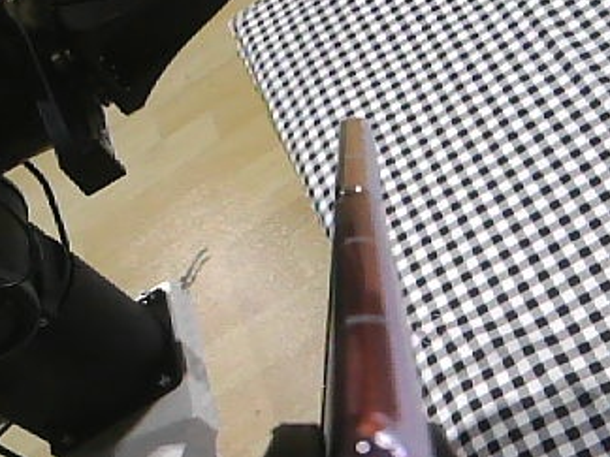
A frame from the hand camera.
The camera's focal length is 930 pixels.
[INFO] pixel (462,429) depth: 745 millimetres.
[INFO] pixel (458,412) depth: 755 millimetres.
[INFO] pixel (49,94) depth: 407 millimetres.
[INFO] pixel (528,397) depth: 736 millimetres.
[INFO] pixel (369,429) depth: 98 millimetres.
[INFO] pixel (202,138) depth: 2102 millimetres.
